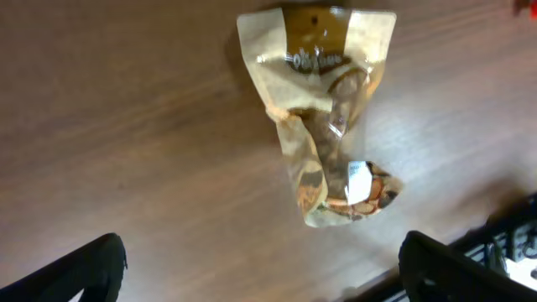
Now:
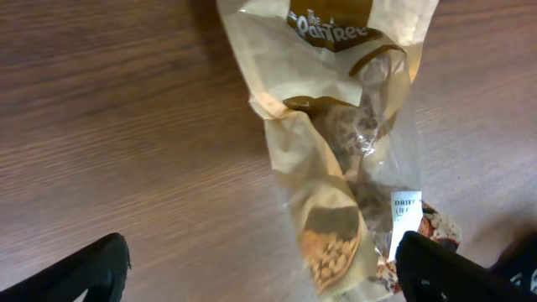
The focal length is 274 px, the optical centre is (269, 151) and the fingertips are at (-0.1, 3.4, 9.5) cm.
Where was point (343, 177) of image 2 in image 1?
[318, 155]
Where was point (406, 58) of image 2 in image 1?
[371, 74]
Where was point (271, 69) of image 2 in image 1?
[276, 93]
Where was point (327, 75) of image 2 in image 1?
[310, 95]
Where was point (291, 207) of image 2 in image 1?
[293, 175]
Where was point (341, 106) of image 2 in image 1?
[321, 112]
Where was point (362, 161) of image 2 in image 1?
[339, 146]
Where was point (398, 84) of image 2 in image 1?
[363, 93]
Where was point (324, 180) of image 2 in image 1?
[309, 157]
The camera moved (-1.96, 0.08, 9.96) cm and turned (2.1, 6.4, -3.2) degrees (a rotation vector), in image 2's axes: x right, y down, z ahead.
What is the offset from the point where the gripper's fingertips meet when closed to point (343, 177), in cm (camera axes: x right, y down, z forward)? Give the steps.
In image 1: (318, 155)
Lens distortion: small
Corrected for the turn = (318, 155) rotated by (-2.1, -6.4, 3.2) degrees = (286, 167)
Parallax in x = 286 - 343 = -57 px
Pixels from centre = 286 - 269 = 17 px
Depth = (focal length * move right - pixels from centre * move ahead) / parallax = (274 * (-1.96) - 17 * 9.96) / (-57) = (-537.04 - 169.32) / (-57) = -706.36 / (-57) = 12.4 cm
Right of the camera = (x - centre x) * depth / focal length = (343 - 269) * 12.4 / 274 = 3.3 cm
Down from the camera = (y - centre y) * depth / focal length = (177 - 151) * 12.4 / 274 = 1.2 cm
Offset = (right, down, depth) - fingertips = (3.3, 1.2, 12.4) - (-0.1, 3.4, 9.5) = (3.4, -2.2, 2.9) cm
Between the fingers? no
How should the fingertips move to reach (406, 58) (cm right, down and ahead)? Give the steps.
In image 1: (371, 74)
Lens distortion: small
Corrected for the turn = (371, 74) rotated by (-2.1, -6.4, 3.2) degrees = (340, 92)
Parallax in x = 340 - 406 = -66 px
Pixels from centre = 340 - 269 = 71 px
Depth = (focal length * move right - pixels from centre * move ahead) / parallax = (274 * (-1.96) - 71 * 9.96) / (-66) = (-537.04 - 707.16) / (-66) = -1244.2 / (-66) = 18.9 cm
Right of the camera ~ 9.7 cm
Down from the camera ~ -6.5 cm
Offset = (right, down, depth) - fingertips = (9.7, -6.5, 18.9) - (-0.1, 3.4, 9.5) = (9.8, -9.9, 9.4) cm
Between the fingers? no
